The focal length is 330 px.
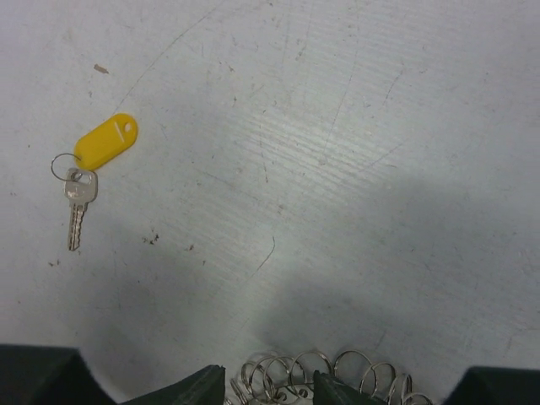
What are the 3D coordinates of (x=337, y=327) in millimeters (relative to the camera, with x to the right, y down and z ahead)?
(33, 60, 158)

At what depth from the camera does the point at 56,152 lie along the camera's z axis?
0.662 feet

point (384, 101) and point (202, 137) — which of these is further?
point (202, 137)

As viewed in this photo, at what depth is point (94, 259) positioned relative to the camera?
19.8cm

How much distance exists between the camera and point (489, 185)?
0.136 metres

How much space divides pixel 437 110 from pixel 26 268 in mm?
256

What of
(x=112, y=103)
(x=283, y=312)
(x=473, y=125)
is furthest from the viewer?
(x=112, y=103)

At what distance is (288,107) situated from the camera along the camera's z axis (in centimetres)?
15.9

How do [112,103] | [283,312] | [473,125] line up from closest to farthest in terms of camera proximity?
1. [473,125]
2. [283,312]
3. [112,103]

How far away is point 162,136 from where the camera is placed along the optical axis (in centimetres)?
18.0

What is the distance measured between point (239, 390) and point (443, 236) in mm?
129

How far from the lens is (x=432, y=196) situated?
143 mm

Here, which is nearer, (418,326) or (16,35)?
(418,326)

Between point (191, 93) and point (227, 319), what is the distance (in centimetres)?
12.0

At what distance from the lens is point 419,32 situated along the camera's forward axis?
0.460 feet

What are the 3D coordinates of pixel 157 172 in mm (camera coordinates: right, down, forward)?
(-61, -16, 182)

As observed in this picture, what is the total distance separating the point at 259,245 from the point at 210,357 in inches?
2.73

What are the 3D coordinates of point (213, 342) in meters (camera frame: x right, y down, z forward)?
(-0.030, 0.076, 0.178)

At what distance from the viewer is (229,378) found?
0.579 feet

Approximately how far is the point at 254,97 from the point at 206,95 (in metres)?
0.026

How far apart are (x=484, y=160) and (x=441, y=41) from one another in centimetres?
5.3

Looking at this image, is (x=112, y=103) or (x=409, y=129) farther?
(x=112, y=103)

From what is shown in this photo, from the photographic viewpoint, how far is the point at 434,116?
141 millimetres
